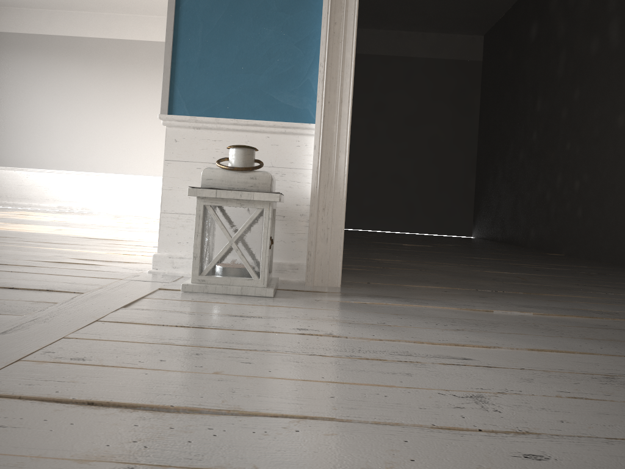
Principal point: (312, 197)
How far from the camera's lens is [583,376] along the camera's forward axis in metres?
1.03

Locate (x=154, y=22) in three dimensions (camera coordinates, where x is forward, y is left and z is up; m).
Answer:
(8.11, 2.37, 2.63)

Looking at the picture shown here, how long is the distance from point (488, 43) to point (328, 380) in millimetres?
7714

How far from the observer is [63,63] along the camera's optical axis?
810cm

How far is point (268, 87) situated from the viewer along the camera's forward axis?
2029mm

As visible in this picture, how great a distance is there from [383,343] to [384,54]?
289 inches

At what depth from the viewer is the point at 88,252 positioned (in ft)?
8.57

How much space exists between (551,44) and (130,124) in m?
5.78

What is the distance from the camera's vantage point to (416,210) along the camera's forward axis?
801 cm

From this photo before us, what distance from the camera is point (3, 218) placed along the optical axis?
4.97 meters

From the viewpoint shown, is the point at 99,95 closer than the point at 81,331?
No

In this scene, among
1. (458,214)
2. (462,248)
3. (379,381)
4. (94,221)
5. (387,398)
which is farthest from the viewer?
(458,214)

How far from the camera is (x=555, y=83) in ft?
17.7

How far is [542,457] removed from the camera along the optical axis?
2.17 feet

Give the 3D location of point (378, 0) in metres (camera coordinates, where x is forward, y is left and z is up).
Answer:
(6.96, -0.85, 2.54)

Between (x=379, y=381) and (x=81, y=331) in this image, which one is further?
(x=81, y=331)

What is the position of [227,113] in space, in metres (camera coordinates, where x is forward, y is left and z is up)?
(2.03, 0.32, 0.31)

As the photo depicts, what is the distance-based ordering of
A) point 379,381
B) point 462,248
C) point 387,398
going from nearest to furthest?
1. point 387,398
2. point 379,381
3. point 462,248

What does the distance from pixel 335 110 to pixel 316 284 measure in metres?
0.64

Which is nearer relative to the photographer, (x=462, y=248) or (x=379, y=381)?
(x=379, y=381)

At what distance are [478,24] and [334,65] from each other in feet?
20.7

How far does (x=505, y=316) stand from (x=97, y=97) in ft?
25.3

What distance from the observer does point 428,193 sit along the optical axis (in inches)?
315
